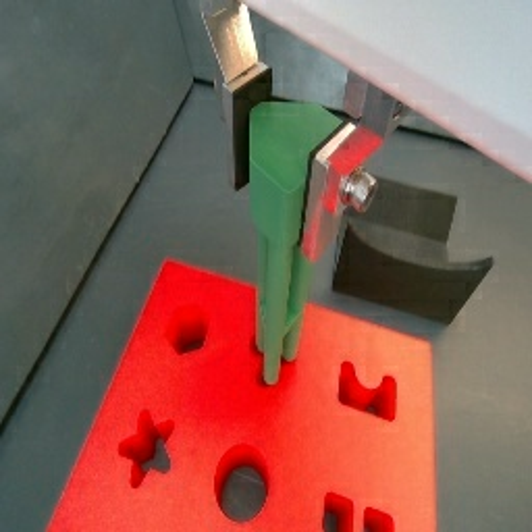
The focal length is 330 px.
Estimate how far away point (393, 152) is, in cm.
43.6
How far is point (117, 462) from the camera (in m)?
0.211
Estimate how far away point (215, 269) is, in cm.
34.4
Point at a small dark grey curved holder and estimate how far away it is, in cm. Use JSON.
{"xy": [393, 256], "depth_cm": 28.4}
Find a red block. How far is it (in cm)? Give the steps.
Location: (346, 429)
Edge pixels: (107, 396), (431, 396)
Size in pixels = 431 - 107 = 324 px
Physical size ~ 23.4 cm
Distance from the camera = focal length * physical size / size in pixels = 330 * 23.4 / 324 = 23.8 cm
